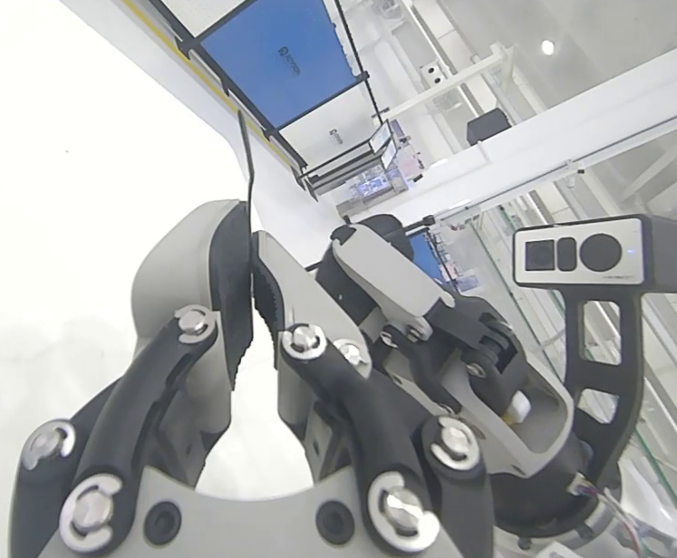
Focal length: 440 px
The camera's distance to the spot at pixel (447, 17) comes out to 5.92 metres.
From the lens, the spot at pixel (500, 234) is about 6.32 metres away.
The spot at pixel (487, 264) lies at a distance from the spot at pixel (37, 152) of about 6.44 metres.
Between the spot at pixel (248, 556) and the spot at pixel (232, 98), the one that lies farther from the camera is the spot at pixel (232, 98).
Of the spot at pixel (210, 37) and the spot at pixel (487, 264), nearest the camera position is the spot at pixel (210, 37).
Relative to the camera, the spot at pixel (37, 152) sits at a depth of 0.27 metres.
